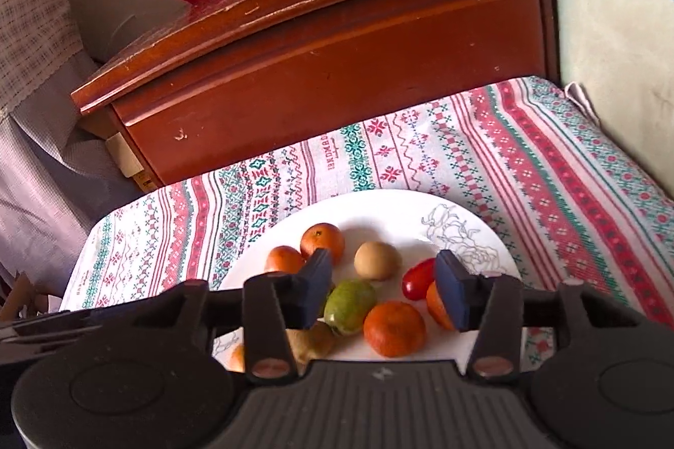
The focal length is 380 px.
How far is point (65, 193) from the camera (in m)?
0.42
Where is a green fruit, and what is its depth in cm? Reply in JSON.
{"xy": [350, 305], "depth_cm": 20.3}
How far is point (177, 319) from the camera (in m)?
0.07
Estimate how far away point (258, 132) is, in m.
0.35
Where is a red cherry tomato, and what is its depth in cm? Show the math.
Pixel: (418, 278)
Endpoints: (416, 301), (418, 263)
Size in pixels = sqrt((418 - 416)^2 + (301 - 263)^2) = 38 px
Real size: about 2.2 cm
Depth = focal length * real size / size in pixels = 380 * 2.2 / 38 = 22.0 cm
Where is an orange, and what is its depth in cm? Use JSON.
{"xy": [394, 328], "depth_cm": 18.3}
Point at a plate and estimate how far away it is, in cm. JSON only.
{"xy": [386, 206], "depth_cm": 27.4}
